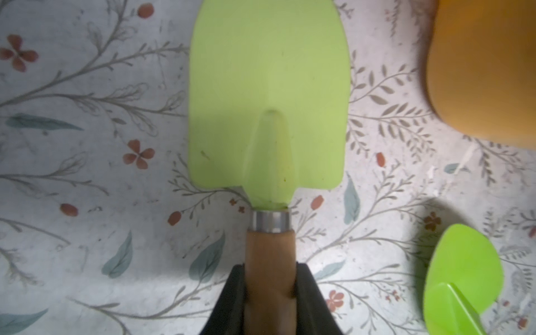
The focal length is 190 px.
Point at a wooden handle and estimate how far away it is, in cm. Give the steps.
Position in the image: (270, 249)
Endpoints: (245, 282), (294, 282)
Apparent size = 294 - 245 = 49 px
Physical size: about 2.1 cm
Depth = focal length * physical size / apparent size = 190 * 2.1 / 49 = 8.1 cm
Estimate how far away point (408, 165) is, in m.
0.123
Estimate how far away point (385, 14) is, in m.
0.109
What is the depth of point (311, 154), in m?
0.090
